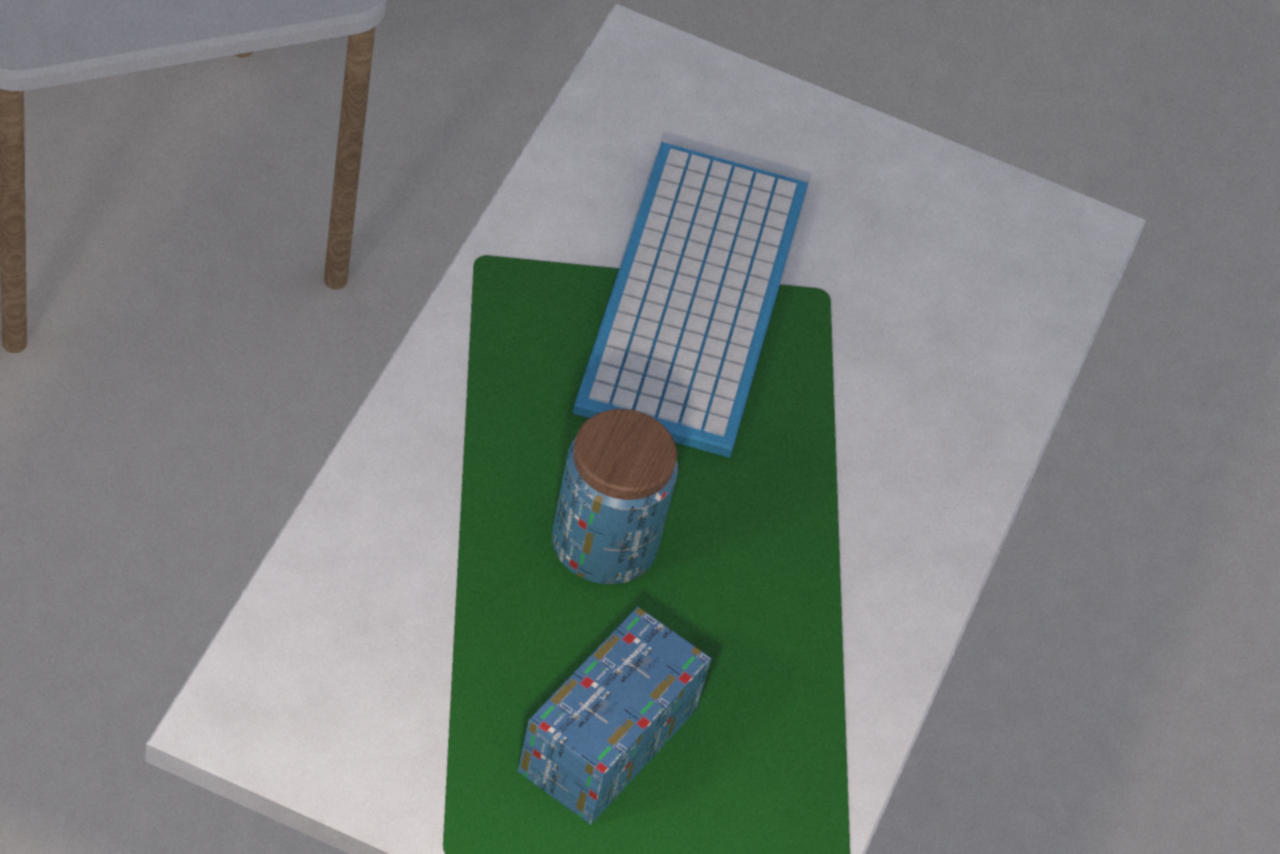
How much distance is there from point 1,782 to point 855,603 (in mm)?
1174

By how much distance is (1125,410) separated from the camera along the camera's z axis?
150.55 inches

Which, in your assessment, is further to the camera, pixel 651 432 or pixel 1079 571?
pixel 1079 571

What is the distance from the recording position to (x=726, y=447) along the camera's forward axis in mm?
2558

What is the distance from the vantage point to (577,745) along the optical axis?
229.9 cm

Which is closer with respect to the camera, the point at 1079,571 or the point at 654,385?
the point at 654,385

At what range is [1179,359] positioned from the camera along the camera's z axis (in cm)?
388.5

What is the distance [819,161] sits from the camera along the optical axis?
2.778 meters

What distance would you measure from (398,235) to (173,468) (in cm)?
43.6

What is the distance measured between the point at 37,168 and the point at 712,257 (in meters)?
1.387

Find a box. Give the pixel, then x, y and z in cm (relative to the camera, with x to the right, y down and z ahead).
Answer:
[613,715], at (-1.9, 20.7, 231.9)

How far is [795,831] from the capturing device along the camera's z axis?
236.7 centimetres

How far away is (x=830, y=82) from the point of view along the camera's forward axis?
4.083m

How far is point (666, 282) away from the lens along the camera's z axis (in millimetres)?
2647

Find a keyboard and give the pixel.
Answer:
(694,296)

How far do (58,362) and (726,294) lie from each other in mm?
1233

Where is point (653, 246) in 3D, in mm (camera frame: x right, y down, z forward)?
(11, -149, 2669)

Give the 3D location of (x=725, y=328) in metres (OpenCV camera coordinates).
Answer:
(0.070, -0.080, 2.626)

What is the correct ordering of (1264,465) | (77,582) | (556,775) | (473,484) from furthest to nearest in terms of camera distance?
1. (1264,465)
2. (77,582)
3. (473,484)
4. (556,775)
